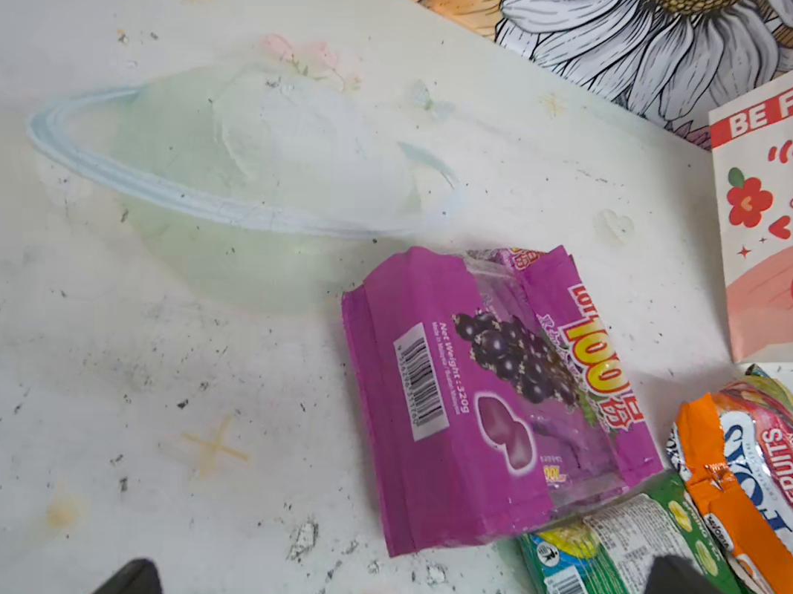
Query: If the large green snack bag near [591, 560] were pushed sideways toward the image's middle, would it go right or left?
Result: Left
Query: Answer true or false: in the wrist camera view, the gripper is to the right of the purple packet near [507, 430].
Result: False
